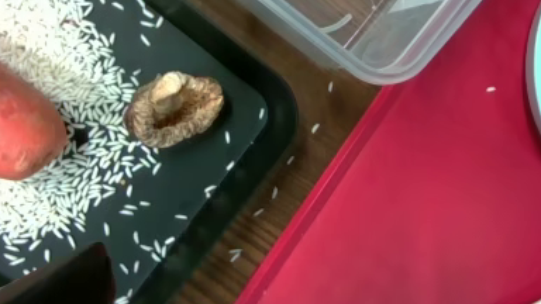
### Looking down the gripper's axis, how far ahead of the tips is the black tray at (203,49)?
0.160 metres.

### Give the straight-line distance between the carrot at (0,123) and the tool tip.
0.167 metres.

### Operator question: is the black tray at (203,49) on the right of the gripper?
No.

